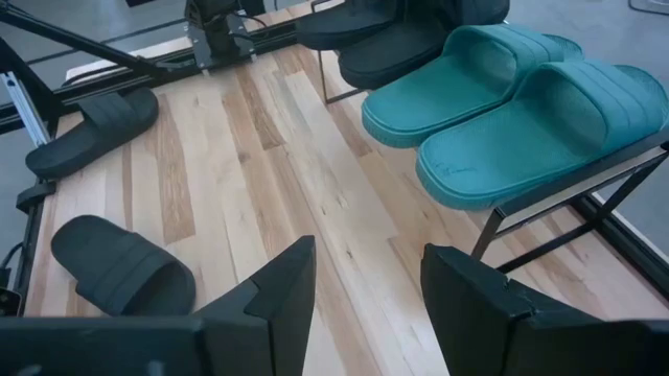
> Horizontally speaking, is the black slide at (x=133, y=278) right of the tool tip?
no
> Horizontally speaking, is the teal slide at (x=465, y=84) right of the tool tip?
yes
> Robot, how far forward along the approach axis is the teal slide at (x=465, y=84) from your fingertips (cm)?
28.3 centimetres
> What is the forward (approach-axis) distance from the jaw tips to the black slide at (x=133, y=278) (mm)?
237 millimetres
